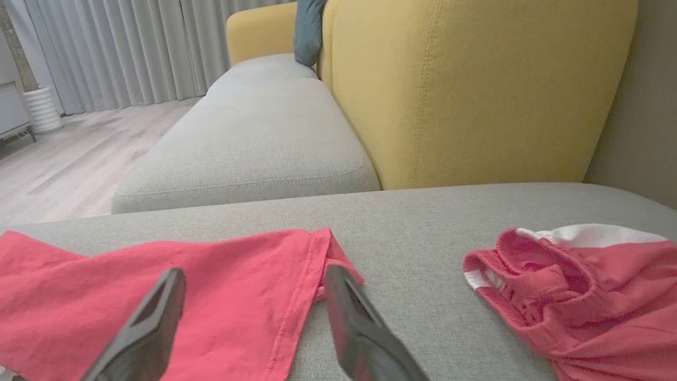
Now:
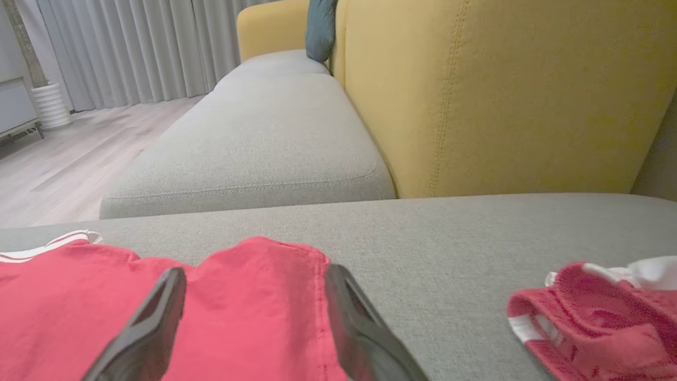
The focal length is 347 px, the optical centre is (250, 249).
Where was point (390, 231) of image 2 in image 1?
[375, 215]
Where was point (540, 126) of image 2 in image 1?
[501, 126]
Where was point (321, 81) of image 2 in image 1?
[310, 85]
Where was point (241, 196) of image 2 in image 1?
[243, 191]
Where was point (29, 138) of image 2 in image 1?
[21, 142]
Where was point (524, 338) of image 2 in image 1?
[475, 286]
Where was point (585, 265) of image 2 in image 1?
[518, 229]
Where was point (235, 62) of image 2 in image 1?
[225, 66]
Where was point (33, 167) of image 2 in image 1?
[28, 170]
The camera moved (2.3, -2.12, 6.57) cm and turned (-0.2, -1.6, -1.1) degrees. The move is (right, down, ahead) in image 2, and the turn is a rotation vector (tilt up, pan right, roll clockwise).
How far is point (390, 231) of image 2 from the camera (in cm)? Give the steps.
Match in image 1: (375, 215)
Lens distortion: small
Without the rotation = (375, 215) rotated by (0.2, 1.6, 1.1) degrees = (387, 216)
Disparity in y = 216 - 231 = -15 px
Pixels from centre = 216 - 249 = -33 px
Depth = (focal length · move down - pixels from centre · move ahead) / disparity = (347 · (-2.12) - (-33) · 6.57) / (-15) = (-735.64 - (-216.81)) / (-15) = -518.83 / (-15) = 34.6 cm
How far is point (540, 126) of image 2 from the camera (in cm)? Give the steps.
Match in image 1: (501, 126)
Lens distortion: too large to triangulate
Depth by eye ≈ 42.9 cm
